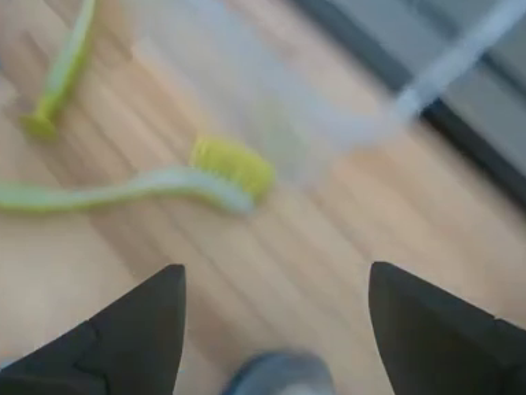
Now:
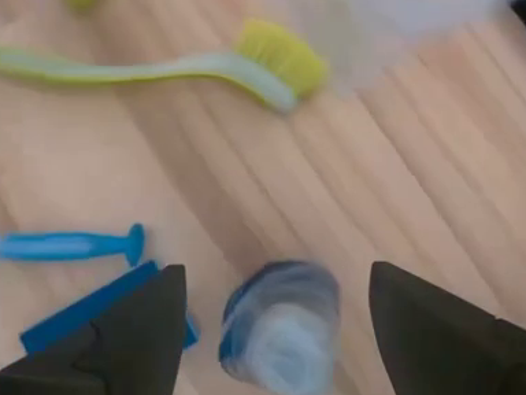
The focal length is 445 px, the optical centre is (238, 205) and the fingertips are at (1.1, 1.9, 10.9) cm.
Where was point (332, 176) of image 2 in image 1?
[294, 267]
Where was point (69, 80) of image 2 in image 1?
[37, 207]
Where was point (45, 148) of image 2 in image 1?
[14, 275]
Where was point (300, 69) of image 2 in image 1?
[251, 175]
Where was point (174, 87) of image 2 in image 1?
[140, 204]
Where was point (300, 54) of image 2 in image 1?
[249, 162]
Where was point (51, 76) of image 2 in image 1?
[19, 205]
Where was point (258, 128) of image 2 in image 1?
[222, 234]
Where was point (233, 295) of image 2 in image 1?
out of view
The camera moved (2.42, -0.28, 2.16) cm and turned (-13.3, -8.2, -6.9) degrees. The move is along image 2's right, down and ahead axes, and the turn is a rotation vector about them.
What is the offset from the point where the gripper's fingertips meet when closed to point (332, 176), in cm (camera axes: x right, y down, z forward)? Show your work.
In image 1: (294, 267)
Lens distortion: small
With the camera's turn undone = (294, 267) rotated by (13.3, 8.2, 6.9) degrees = (358, 174)
Disparity in x = 358 − 332 = 26 px
Pixels from centre = 358 − 238 = 120 px
Depth = (focal length × move right − pixels from centre × move ahead) ÷ disparity = (445 × 2.42 − 120 × 2.16) ÷ 26 = (1076.9 − 259.2) ÷ 26 = 817.7 ÷ 26 = 31.5 cm
Right of the camera = (x − centre x) × depth ÷ focal length = (332 − 238) × 31.5 ÷ 445 = 6.7 cm
Down from the camera = (y − centre y) × depth ÷ focal length = (176 − 205) × 31.5 ÷ 445 = -2.1 cm
Offset = (right, down, depth) − fingertips = (6.7, -2.1, 31.5) − (1.1, 1.9, 10.9) = (5.6, -4.0, 20.6) cm
Between the fingers? no
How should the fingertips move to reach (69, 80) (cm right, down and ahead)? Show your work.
In image 1: (37, 207)
Lens distortion: small
With the camera's turn undone = (37, 207) rotated by (13.3, 8.2, 6.9) degrees = (112, 84)
Disparity in x = 112 − 69 = 43 px
Pixels from centre = 112 − 238 = -126 px
Depth = (focal length × move right − pixels from centre × move ahead) ÷ disparity = (445 × 2.42 − (-126) × 2.16) ÷ 43 = (1076.9 − (-272.16)) ÷ 43 = 1349.06 ÷ 43 = 31.4 cm
Right of the camera = (x − centre x) × depth ÷ focal length = (69 − 238) × 31.4 ÷ 445 = -11.9 cm
Down from the camera = (y − centre y) × depth ÷ focal length = (80 − 205) × 31.4 ÷ 445 = -8.8 cm
Offset = (right, down, depth) − fingertips = (-11.9, -8.8, 31.4) − (1.1, 1.9, 10.9) = (-13.0, -10.7, 20.5) cm
Between the fingers? no
